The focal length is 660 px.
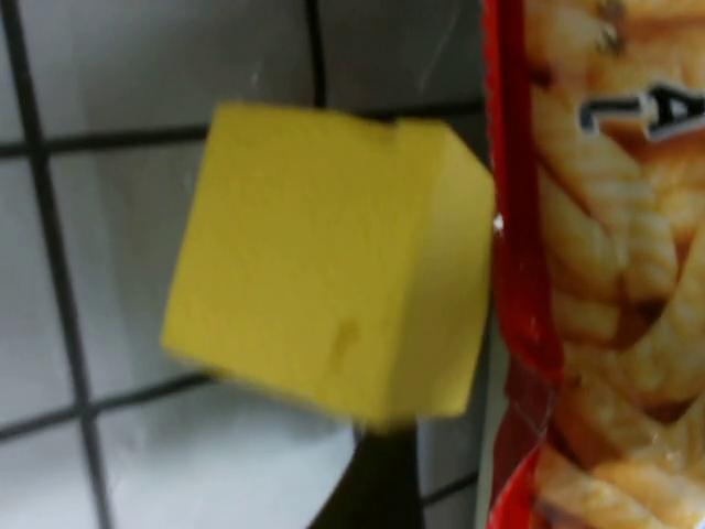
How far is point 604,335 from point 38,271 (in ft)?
0.296

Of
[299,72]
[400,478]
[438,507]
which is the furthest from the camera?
[438,507]

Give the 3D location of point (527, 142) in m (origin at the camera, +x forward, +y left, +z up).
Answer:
(0.103, -0.027, 0.020)

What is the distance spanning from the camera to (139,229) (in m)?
0.117

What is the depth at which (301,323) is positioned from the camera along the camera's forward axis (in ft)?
0.282

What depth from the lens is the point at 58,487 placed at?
0.367 ft

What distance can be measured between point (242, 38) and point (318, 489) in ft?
0.298

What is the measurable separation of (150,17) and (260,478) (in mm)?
88

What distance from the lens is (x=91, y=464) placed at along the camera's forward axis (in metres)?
0.115

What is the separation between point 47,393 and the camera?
0.362 feet

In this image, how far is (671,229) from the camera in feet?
0.316

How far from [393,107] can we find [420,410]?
0.246 ft

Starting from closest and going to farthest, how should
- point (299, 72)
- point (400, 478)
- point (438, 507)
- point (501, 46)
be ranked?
point (400, 478) → point (501, 46) → point (299, 72) → point (438, 507)

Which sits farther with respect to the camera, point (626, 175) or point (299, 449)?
point (299, 449)

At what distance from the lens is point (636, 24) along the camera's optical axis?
0.094 metres

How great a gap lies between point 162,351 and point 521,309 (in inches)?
2.48

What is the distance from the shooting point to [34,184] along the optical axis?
108mm

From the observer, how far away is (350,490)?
0.080 meters

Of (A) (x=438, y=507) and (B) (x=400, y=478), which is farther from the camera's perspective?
(A) (x=438, y=507)

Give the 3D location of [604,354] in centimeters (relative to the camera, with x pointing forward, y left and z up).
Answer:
(10.3, -3.9, -1.2)

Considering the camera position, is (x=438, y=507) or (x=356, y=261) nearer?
(x=356, y=261)

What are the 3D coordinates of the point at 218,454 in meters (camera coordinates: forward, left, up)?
(0.127, 0.025, -0.034)

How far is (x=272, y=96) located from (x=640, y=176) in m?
0.068
